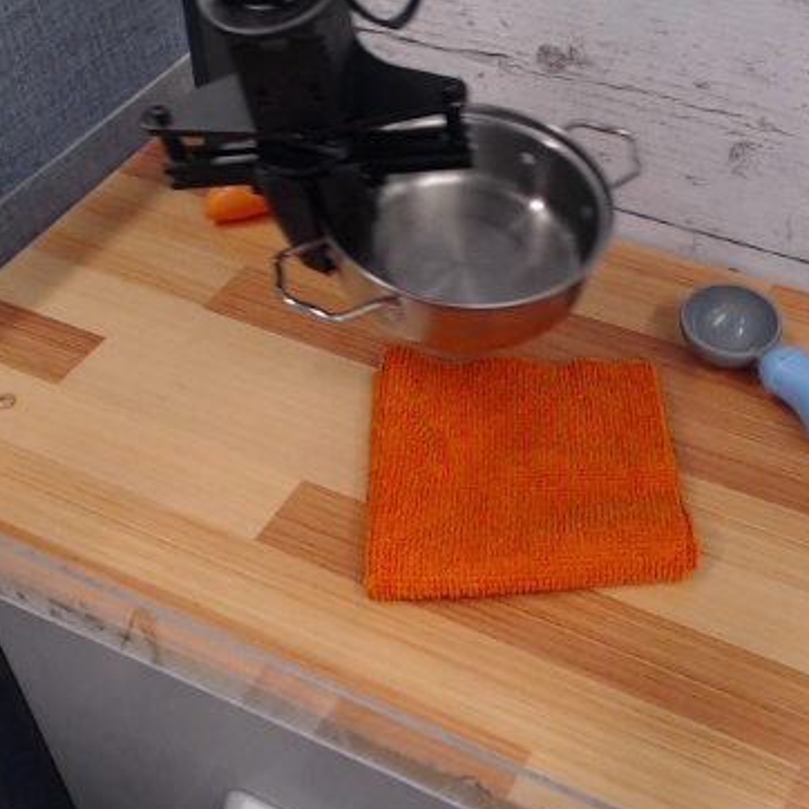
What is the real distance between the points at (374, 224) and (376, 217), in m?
0.003
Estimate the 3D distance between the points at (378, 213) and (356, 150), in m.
0.025
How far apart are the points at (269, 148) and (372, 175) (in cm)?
3.4
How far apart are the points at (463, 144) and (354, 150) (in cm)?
3.5
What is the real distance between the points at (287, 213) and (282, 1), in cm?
8.3
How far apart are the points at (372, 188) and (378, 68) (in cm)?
3.8
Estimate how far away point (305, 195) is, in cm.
44.7
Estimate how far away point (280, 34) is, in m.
0.379
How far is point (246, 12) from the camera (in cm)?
38.1
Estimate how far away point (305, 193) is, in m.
0.447
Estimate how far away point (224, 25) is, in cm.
37.9
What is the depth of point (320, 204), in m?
0.469
